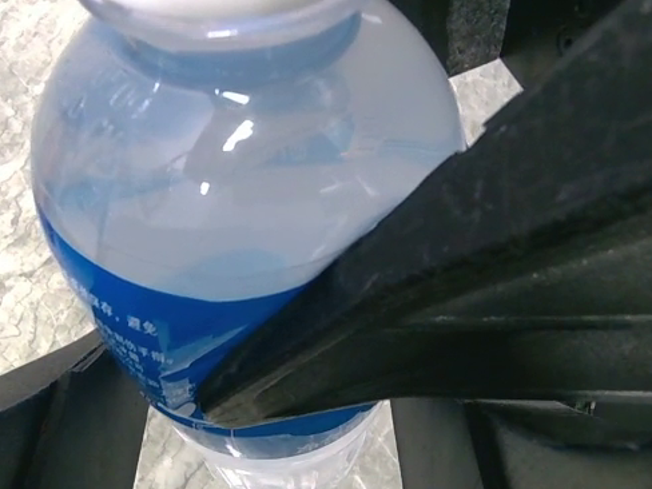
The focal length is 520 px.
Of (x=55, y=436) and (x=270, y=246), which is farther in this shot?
(x=55, y=436)

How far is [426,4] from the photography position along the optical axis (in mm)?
101

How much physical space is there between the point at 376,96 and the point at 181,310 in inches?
1.35

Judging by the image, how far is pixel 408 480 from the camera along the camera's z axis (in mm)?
118

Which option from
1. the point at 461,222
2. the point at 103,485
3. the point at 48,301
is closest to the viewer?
the point at 461,222

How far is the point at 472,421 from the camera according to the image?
0.076m

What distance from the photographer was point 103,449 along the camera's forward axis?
10.1 cm

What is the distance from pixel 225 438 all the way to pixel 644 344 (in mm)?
68

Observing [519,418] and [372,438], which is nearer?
[519,418]

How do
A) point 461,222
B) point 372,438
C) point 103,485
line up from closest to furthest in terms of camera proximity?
point 461,222 < point 103,485 < point 372,438

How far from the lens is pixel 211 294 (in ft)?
0.200

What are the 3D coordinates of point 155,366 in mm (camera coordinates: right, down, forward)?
(-24, 18, 73)

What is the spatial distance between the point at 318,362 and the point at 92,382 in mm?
54

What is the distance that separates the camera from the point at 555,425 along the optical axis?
2.75 inches

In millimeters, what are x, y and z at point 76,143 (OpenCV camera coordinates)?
(-30, -12, 62)

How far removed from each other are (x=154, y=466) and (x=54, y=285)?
11.1 cm

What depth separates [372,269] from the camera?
2.28 inches

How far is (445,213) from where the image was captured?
5.3cm

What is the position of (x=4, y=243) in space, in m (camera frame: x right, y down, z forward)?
(-0.177, 0.000, 0.275)

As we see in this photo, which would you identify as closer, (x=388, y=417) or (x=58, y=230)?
(x=58, y=230)

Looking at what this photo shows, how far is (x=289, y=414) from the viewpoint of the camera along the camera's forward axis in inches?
2.98

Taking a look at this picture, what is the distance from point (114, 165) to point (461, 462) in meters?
0.066

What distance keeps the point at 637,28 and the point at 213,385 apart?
0.207 feet
